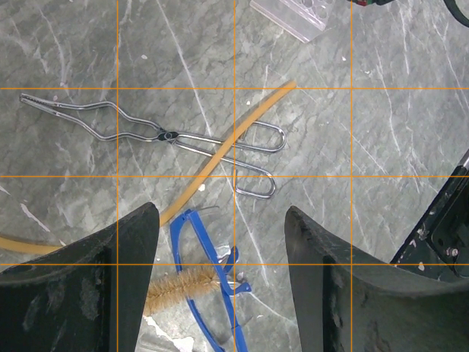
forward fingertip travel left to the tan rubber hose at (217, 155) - 13cm
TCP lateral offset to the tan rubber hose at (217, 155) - left: 1cm
